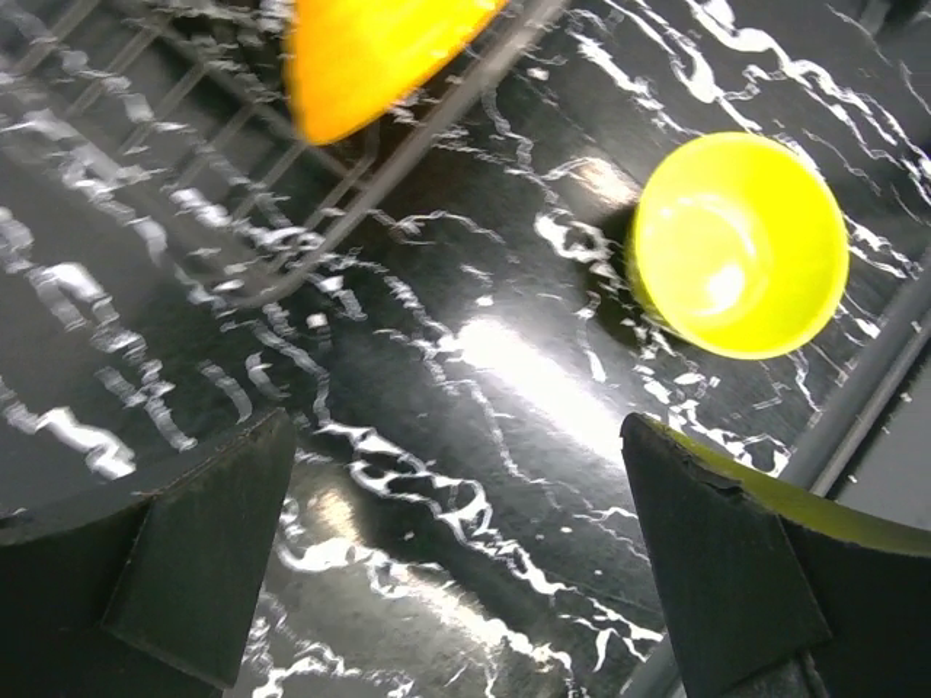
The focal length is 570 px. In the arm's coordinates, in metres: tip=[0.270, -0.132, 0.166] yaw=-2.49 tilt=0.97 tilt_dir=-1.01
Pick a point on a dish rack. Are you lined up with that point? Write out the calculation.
Dish rack: pixel (153, 95)
Going straight down, the gripper lands at: (424, 418)
Offset right in the image ≈ -0.145 m
Offset up in the image ≈ 0.167 m
Image right, in the arm's axes = (cos(yaw), sin(yaw)) = (cos(-2.49), sin(-2.49)) = (-0.795, -0.606)
Image up, in the arm's axes = (-sin(yaw), cos(yaw)) = (0.606, -0.795)
Move = offset right · image right + offset up · image up = -0.145 · (-0.795, -0.606) + 0.167 · (0.606, -0.795) = (0.216, -0.045) m
Goal = tip + move = (0.270, -0.132) + (0.216, -0.045) = (0.486, -0.177) m
Length of the move = √(0.216² + (-0.045)²) = 0.221 m
Lined up (within 0.02 m)? 0.221 ≥ 0.02, so no
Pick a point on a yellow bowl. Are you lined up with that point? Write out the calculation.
Yellow bowl: pixel (738, 255)
Going straight down, the gripper lands at: (424, 418)
Offset right in the image ≈ 0.176 m
Offset up in the image ≈ 0.094 m
Image right, in the arm's axes = (cos(yaw), sin(yaw)) = (cos(-2.49), sin(-2.49)) = (-0.795, -0.606)
Image up, in the arm's axes = (-sin(yaw), cos(yaw)) = (0.606, -0.795)
Move = offset right · image right + offset up · image up = 0.176 · (-0.795, -0.606) + 0.094 · (0.606, -0.795) = (-0.083, -0.181) m
Goal = tip + move = (0.270, -0.132) + (-0.083, -0.181) = (0.187, -0.313) m
Length of the move = √((-0.083)² + (-0.181)²) = 0.199 m
Lined up (within 0.02 m)? 0.199 ≥ 0.02, so no
